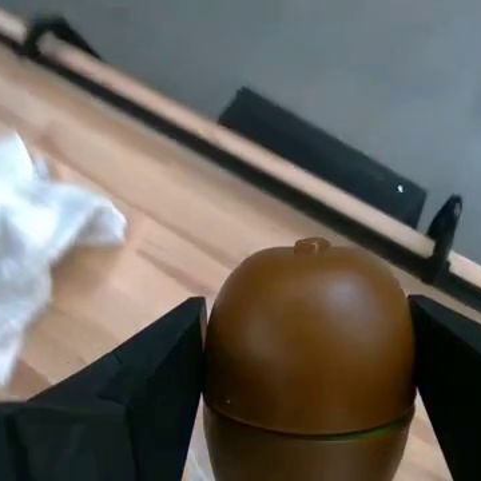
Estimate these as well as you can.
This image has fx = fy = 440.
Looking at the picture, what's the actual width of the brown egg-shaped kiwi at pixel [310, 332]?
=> About 4.4 cm
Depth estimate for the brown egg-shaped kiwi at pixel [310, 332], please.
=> About 8.3 cm
